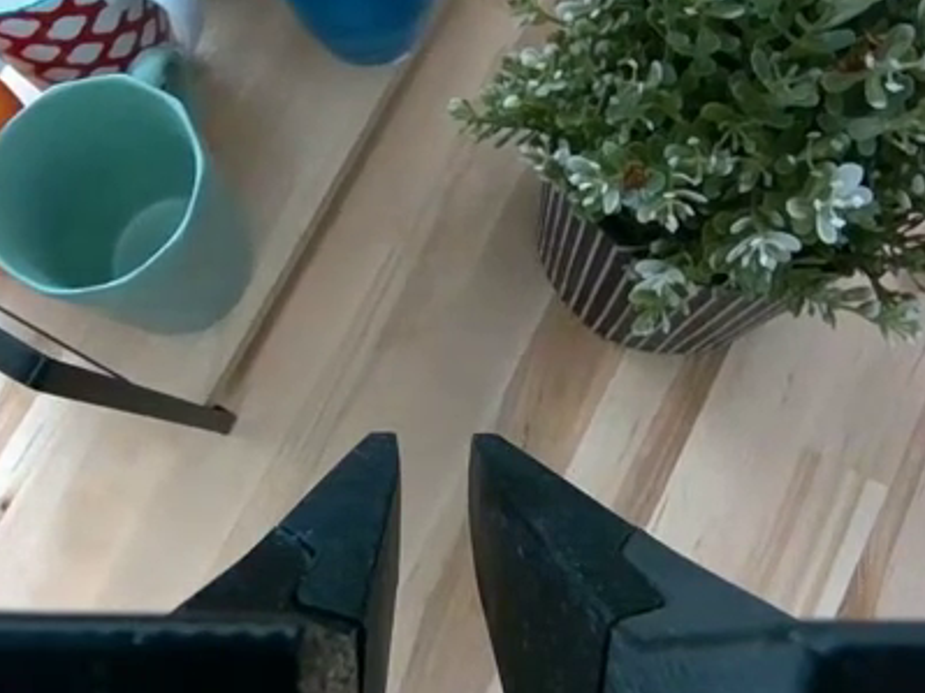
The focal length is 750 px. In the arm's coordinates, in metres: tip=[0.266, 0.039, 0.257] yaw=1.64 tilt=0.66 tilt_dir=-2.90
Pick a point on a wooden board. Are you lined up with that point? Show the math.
Wooden board: at (865, 471)
Going straight down, the gripper lands at: (474, 536)
Offset right in the picture ≈ 0.183 m
Offset up in the picture ≈ 0.026 m
Picture right, in the arm's axes = (cos(yaw), sin(yaw)) = (cos(1.64), sin(1.64)) = (-0.069, 0.998)
Picture up, in the arm's axes = (-sin(yaw), cos(yaw)) = (-0.998, -0.069)
Move = offset right * picture right + offset up * picture up = 0.183 * (-0.069, 0.998) + 0.026 * (-0.998, -0.069) = (-0.039, 0.181) m
Target = tip + move = (0.266, 0.039) + (-0.039, 0.181) = (0.227, 0.220) m
Distance to move = sqrt((-0.039)^2 + 0.181^2) = 0.185 m
Lined up (within 0.02 m)? 0.185 >= 0.02, so no
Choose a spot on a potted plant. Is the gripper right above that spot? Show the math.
Potted plant: at (782, 110)
Going straight down, the gripper lands at: (474, 536)
Offset right in the picture ≈ 0.089 m
Offset up in the picture ≈ 0.100 m
Picture right, in the arm's axes = (cos(yaw), sin(yaw)) = (cos(1.64), sin(1.64)) = (-0.069, 0.998)
Picture up, in the arm's axes = (-sin(yaw), cos(yaw)) = (-0.998, -0.069)
Move = offset right * picture right + offset up * picture up = 0.089 * (-0.069, 0.998) + 0.100 * (-0.998, -0.069) = (-0.106, 0.082) m
Target = tip + move = (0.266, 0.039) + (-0.106, 0.082) = (0.160, 0.121) m
Distance to move = sqrt((-0.106)^2 + 0.082^2) = 0.134 m
Lined up (within 0.02 m)? 0.134 >= 0.02, so no
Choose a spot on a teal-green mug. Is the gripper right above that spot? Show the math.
Teal-green mug: at (107, 214)
Going straight down, the gripper lands at: (474, 536)
Offset right in the picture ≈ -0.160 m
Offset up in the picture ≈ 0.143 m
Picture right, in the arm's axes = (cos(yaw), sin(yaw)) = (cos(1.64), sin(1.64)) = (-0.069, 0.998)
Picture up, in the arm's axes = (-sin(yaw), cos(yaw)) = (-0.998, -0.069)
Move = offset right * picture right + offset up * picture up = -0.160 * (-0.069, 0.998) + 0.143 * (-0.998, -0.069) = (-0.132, -0.170) m
Target = tip + move = (0.266, 0.039) + (-0.132, -0.170) = (0.134, -0.131) m
Distance to move = sqrt((-0.132)^2 + (-0.170)^2) = 0.215 m
Lined up (within 0.02 m)? 0.215 >= 0.02, so no
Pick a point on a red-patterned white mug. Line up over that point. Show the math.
Red-patterned white mug: at (73, 3)
Going straight down, the gripper lands at: (474, 536)
Offset right in the picture ≈ -0.146 m
Offset up in the picture ≈ 0.199 m
Picture right, in the arm's axes = (cos(yaw), sin(yaw)) = (cos(1.64), sin(1.64)) = (-0.069, 0.998)
Picture up, in the arm's axes = (-sin(yaw), cos(yaw)) = (-0.998, -0.069)
Move = offset right * picture right + offset up * picture up = -0.146 * (-0.069, 0.998) + 0.199 * (-0.998, -0.069) = (-0.189, -0.159) m
Target = tip + move = (0.266, 0.039) + (-0.189, -0.159) = (0.077, -0.120) m
Distance to move = sqrt((-0.189)^2 + (-0.159)^2) = 0.247 m
Lined up before moving (within 0.02 m)? 0.247 >= 0.02, so no
